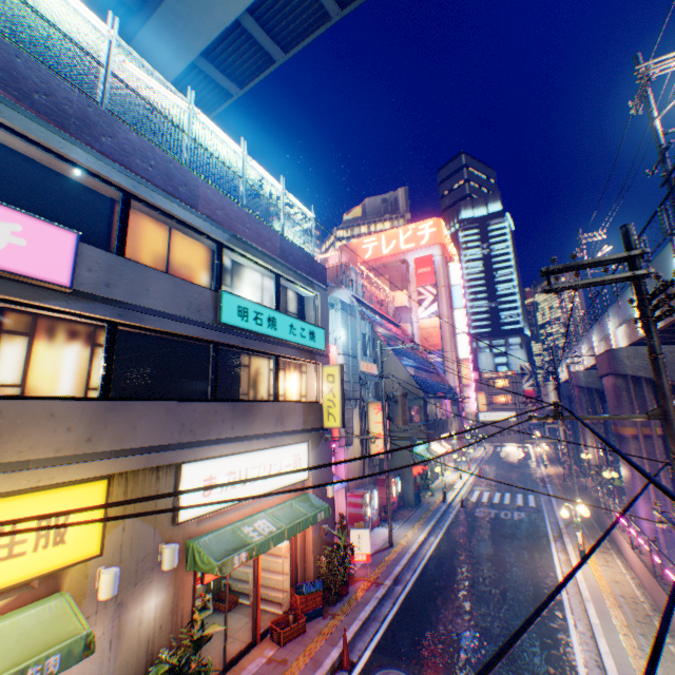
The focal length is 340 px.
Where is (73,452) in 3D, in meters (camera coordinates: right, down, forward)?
(-4.66, 2.04, 5.95)

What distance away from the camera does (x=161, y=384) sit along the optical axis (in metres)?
8.30

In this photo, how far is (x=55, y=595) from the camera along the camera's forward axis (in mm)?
5637

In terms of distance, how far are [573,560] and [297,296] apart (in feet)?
52.3

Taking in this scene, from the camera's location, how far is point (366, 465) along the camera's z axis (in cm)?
2095

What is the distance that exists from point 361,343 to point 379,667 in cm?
1559

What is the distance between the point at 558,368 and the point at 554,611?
1665 inches

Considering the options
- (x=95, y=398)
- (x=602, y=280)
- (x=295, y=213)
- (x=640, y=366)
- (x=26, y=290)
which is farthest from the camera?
(x=295, y=213)

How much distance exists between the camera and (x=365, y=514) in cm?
1809

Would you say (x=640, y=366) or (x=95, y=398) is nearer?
(x=95, y=398)

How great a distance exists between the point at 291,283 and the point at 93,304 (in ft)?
24.0

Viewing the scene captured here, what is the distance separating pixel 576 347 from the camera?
31531 mm

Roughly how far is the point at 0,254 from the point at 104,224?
2597mm

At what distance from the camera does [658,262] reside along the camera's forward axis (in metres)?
12.8

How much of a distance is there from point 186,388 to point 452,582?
40.8 feet

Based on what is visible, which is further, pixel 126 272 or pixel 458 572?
pixel 458 572

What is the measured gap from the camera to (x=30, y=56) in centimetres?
620

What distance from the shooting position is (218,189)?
10.1 metres

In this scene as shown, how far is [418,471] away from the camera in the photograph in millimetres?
24812

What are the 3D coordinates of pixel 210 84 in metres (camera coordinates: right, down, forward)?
(-7.27, -14.44, 19.30)

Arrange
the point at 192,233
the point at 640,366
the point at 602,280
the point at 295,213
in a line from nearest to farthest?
the point at 602,280
the point at 192,233
the point at 640,366
the point at 295,213

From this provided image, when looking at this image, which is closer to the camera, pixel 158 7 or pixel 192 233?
pixel 192 233

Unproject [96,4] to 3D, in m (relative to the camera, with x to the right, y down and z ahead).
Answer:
(-10.89, -15.04, 15.25)
